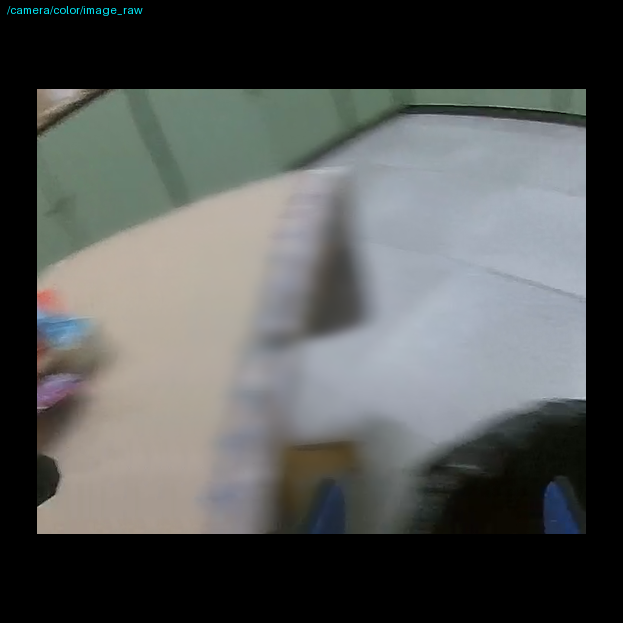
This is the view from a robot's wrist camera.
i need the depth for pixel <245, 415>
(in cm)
Roughly 26.3 centimeters from the viewpoint.
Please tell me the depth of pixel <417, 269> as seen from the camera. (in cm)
It's 119.2 centimeters away.
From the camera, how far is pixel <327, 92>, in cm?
Estimated at 203.1 centimeters.
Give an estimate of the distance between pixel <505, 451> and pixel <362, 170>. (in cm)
164.2 centimeters or so.
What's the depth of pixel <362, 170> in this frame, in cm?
It's 187.9 centimeters away.
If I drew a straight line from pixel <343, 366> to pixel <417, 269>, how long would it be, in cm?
Roughly 35.8 centimeters in a straight line.
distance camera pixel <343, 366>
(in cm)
Close to 100.7 centimeters.
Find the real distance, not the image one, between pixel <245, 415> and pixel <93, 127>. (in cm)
It's about 160.8 centimeters.
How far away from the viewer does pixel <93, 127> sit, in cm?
The camera is 146.7 centimeters from pixel <93, 127>.
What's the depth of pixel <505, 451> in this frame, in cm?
It's about 40.2 centimeters away.
